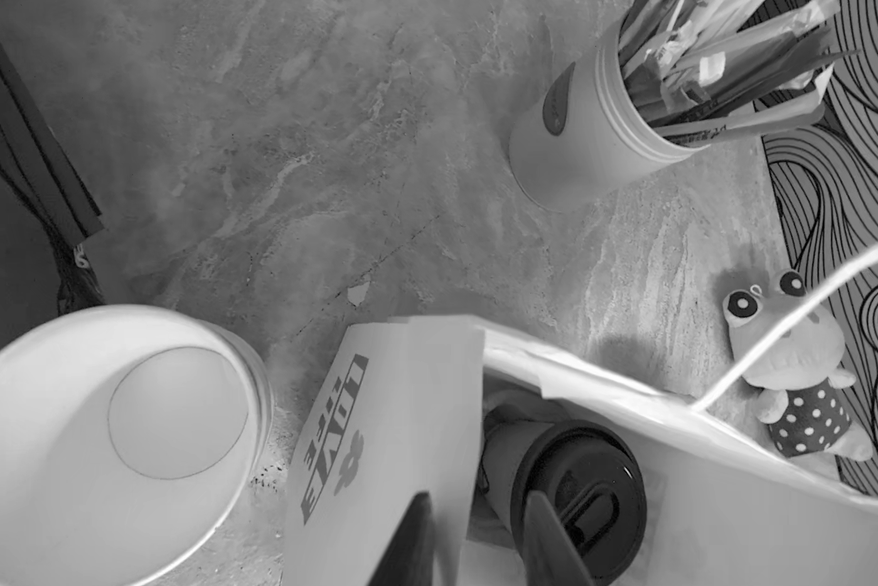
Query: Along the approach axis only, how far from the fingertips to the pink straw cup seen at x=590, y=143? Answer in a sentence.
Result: Ignoring sideways offset, the pink straw cup seen at x=590, y=143 is ahead of the fingertips along the gripper's pointing direction by 26.0 cm.
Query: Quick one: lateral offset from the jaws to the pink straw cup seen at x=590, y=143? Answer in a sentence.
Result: Relative to the jaws, the side-to-side position of the pink straw cup seen at x=590, y=143 is 8.8 cm right.
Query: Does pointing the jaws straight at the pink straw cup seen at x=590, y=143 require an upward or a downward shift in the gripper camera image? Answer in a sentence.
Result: In my own camera frame, to point at the pink straw cup seen at x=590, y=143 I have to go up.
